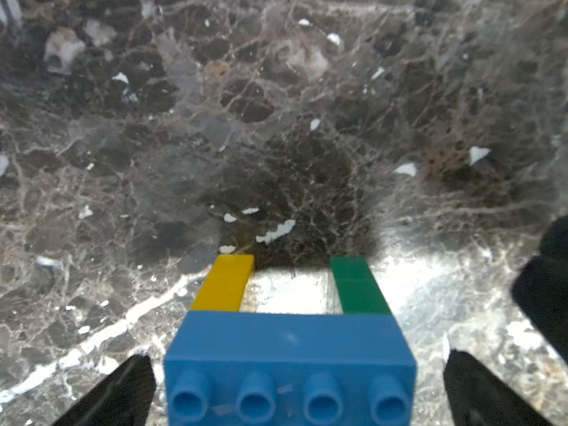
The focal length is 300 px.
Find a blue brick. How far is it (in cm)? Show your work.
Pixel: (291, 343)
Endpoints: (167, 391), (413, 391)
Size in pixels = 413 − 167 = 246 px
True size ≈ 5.9 cm
Distance from the camera = focal length × true size ÷ size in pixels = 300 × 5.9 ÷ 246 = 7.2 cm
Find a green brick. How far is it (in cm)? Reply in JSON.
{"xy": [361, 288], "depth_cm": 10.7}
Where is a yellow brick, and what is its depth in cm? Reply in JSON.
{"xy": [222, 282], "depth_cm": 10.8}
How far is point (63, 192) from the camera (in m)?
0.125
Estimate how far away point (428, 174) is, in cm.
12.2
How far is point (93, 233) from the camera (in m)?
0.128
